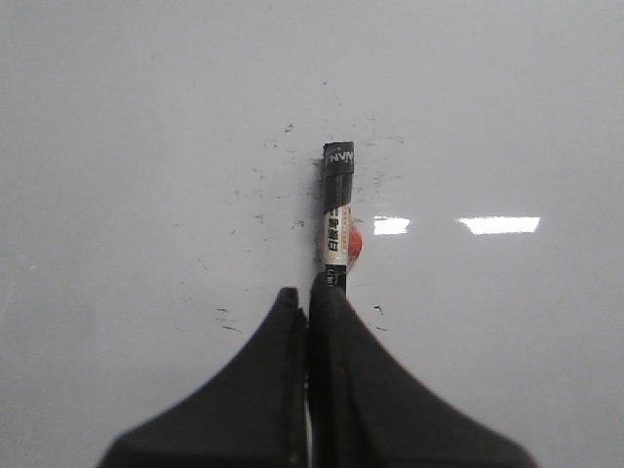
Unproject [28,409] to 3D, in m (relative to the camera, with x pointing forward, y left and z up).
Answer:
(0.348, 0.206, -0.142)

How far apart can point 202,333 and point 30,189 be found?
0.161m

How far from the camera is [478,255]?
33.4cm

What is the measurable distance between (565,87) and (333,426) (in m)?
0.337

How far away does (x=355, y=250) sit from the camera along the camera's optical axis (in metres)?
0.322

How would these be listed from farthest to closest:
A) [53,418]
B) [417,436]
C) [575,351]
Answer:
[53,418] → [575,351] → [417,436]

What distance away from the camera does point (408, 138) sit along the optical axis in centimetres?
33.8

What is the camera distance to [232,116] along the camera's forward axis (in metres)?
0.341

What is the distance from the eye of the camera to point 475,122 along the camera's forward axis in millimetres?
339

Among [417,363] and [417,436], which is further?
[417,363]

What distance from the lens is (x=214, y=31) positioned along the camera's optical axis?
0.347 m

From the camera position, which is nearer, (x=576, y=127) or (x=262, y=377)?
(x=262, y=377)

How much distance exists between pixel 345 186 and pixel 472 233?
9.9 cm

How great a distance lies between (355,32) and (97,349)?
291 mm

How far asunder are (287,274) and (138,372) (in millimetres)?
127

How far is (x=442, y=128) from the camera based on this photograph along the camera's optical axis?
33.9 cm

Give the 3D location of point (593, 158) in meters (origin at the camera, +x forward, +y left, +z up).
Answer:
(0.335, -0.195, 0.038)

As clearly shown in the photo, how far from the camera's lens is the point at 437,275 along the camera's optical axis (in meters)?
0.334

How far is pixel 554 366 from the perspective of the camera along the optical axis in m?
0.322

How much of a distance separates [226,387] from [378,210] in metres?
0.274

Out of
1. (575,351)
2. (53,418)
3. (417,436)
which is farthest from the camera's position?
(53,418)

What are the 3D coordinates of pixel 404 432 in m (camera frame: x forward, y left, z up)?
(0.062, -0.012, -0.029)

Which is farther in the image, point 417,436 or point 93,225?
point 93,225
